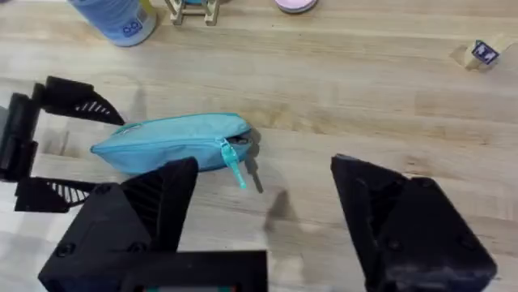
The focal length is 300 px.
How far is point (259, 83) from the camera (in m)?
0.500
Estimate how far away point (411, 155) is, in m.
0.430
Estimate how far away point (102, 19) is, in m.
0.487
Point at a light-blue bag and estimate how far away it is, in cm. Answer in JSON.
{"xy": [205, 136], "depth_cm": 38.8}
